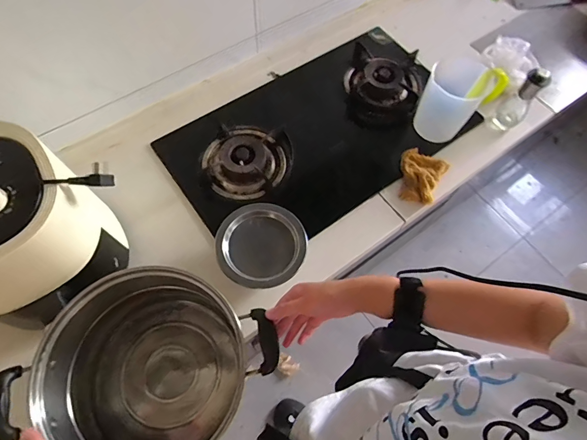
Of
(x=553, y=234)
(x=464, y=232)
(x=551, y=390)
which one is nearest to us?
(x=551, y=390)

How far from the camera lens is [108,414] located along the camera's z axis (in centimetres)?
61.4

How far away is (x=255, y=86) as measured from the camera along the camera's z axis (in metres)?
0.940

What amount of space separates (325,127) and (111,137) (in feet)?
1.588

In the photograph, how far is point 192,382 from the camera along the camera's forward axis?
2.186 ft

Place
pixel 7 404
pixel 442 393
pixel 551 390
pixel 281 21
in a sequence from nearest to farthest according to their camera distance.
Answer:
1. pixel 551 390
2. pixel 442 393
3. pixel 7 404
4. pixel 281 21

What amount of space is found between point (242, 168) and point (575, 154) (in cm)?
163.7

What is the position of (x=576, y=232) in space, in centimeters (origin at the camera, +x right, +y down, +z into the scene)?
(126.1, 5.5, 166.7)

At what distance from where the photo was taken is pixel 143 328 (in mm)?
677

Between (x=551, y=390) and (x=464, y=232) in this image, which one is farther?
(x=464, y=232)

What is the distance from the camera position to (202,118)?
0.912m

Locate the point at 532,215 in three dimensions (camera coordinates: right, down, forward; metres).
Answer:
(1.139, -0.021, 1.784)

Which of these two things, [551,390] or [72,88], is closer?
[551,390]

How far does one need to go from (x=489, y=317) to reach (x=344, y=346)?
3.050ft

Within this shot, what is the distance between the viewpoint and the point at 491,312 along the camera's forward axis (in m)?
0.422

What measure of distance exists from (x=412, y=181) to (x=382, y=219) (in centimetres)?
10.6

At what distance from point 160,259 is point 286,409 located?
798mm

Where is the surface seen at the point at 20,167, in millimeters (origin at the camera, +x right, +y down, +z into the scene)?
(-376, -72, 516)

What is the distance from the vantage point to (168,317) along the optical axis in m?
0.690

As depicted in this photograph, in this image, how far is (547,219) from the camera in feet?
5.674

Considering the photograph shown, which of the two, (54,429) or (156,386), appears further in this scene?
(156,386)

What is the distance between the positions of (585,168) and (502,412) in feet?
6.058

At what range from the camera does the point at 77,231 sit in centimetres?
59.5
